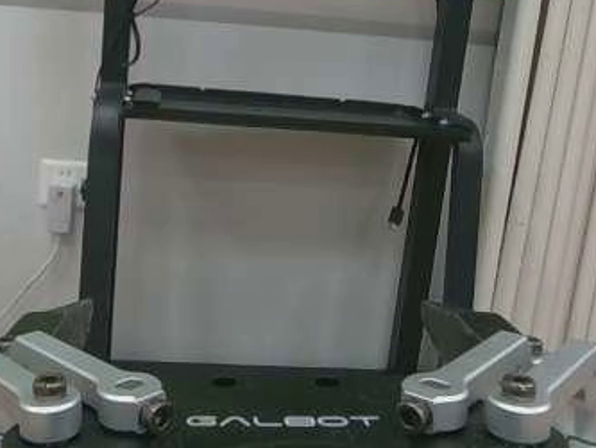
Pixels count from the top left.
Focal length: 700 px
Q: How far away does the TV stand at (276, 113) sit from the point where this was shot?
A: The TV stand at (276, 113) sits 92.0 centimeters from the camera.
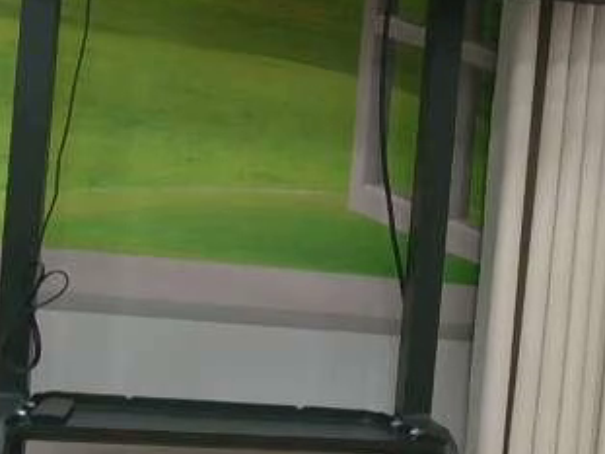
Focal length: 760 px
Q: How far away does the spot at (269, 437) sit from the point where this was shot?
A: The spot at (269, 437) sits 78.6 centimeters from the camera.
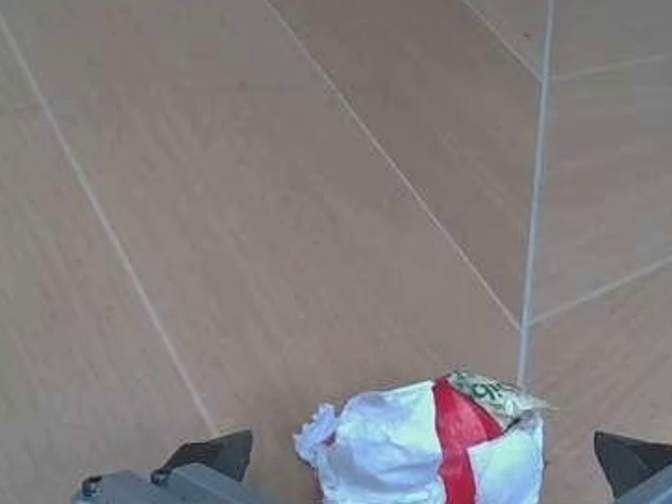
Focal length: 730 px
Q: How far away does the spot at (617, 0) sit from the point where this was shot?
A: The spot at (617, 0) sits 55.3 centimeters from the camera.
